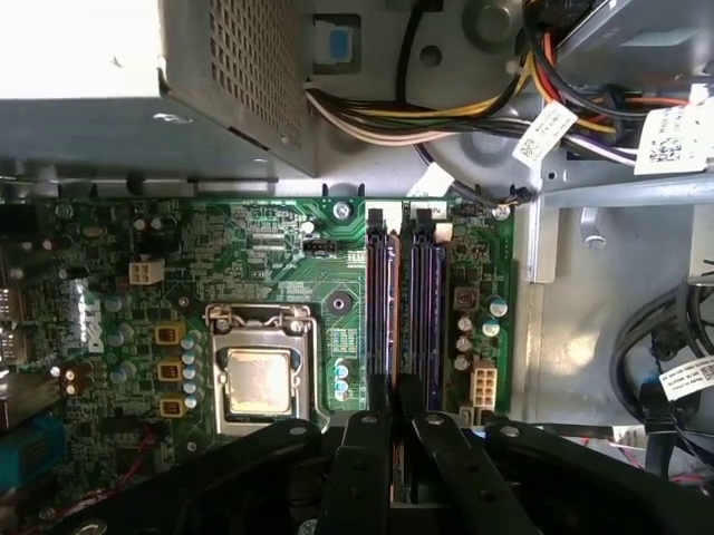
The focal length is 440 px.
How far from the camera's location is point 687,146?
0.306 feet

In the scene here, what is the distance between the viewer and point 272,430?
109 mm

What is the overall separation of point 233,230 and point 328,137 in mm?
62

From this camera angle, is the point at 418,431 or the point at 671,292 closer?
the point at 418,431

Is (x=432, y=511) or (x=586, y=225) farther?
(x=586, y=225)

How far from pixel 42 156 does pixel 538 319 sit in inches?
8.41

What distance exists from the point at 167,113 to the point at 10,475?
0.692 ft

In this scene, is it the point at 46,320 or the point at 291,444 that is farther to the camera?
the point at 46,320

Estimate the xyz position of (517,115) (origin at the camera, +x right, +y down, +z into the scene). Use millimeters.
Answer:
(72, -71, 198)

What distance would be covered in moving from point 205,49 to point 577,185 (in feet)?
0.587

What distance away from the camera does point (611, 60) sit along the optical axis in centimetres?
15.4

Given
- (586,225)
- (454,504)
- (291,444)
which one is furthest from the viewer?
(586,225)

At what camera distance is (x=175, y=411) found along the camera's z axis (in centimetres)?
21.5

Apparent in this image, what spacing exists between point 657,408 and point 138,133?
235mm

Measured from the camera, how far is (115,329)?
21.4 centimetres

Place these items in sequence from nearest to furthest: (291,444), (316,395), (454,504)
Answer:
(454,504) → (291,444) → (316,395)

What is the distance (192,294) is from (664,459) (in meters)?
0.223

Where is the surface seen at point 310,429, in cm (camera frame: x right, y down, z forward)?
(-1.2, 4.0, 11.2)

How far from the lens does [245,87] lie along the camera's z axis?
9.8cm

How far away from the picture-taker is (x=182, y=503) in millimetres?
80

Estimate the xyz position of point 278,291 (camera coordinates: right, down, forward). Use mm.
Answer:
(-38, 9, 209)

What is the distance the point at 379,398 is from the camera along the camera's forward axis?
0.143 meters

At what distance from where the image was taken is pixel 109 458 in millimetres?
225
